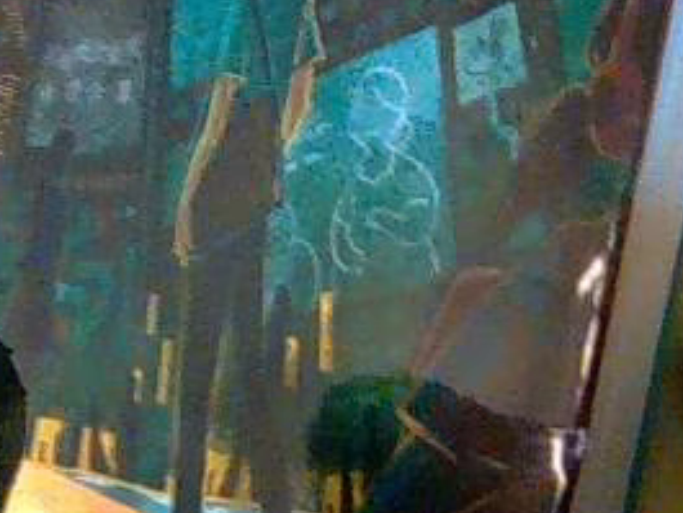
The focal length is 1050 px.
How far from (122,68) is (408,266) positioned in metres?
0.063

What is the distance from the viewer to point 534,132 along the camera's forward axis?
0.322 ft

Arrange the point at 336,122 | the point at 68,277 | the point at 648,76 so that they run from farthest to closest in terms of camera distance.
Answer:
the point at 68,277, the point at 336,122, the point at 648,76

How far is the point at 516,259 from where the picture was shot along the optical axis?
0.098 meters

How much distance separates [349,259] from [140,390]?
1.62 inches

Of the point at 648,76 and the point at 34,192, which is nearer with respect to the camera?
the point at 648,76

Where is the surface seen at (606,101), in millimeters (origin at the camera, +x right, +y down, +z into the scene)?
(23, -14, 94)

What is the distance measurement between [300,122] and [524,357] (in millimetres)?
41

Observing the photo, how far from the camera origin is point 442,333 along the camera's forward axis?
0.102m

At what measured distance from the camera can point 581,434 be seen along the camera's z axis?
92 mm

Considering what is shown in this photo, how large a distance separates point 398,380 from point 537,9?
0.038 metres

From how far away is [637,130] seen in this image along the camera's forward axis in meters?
0.092

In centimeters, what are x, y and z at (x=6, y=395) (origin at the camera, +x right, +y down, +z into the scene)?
(-3.1, 1.3, 9.4)

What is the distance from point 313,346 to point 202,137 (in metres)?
0.035

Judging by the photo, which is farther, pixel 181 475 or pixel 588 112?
pixel 181 475

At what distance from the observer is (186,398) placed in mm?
131

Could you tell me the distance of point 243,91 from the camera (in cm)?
12.9

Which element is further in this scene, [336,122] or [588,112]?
[336,122]

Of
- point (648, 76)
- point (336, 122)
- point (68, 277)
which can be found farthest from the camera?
point (68, 277)

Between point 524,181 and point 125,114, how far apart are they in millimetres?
69

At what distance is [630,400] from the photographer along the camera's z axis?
0.094 m

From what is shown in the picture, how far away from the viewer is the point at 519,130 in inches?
3.91

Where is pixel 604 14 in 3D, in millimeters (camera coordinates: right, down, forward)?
(23, -22, 95)
